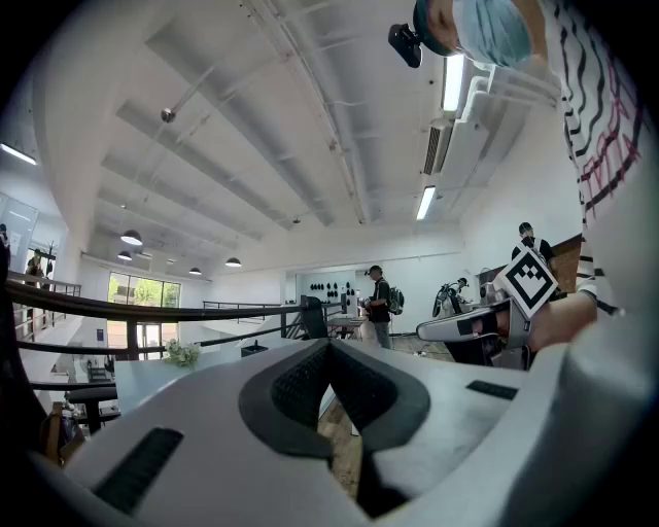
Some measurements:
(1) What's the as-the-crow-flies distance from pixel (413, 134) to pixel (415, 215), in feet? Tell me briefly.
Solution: approx 9.5 ft
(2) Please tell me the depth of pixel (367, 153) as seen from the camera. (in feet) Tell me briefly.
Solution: It's about 8.6 ft away.
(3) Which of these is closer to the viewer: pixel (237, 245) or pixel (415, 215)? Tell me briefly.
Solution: Pixel (415, 215).
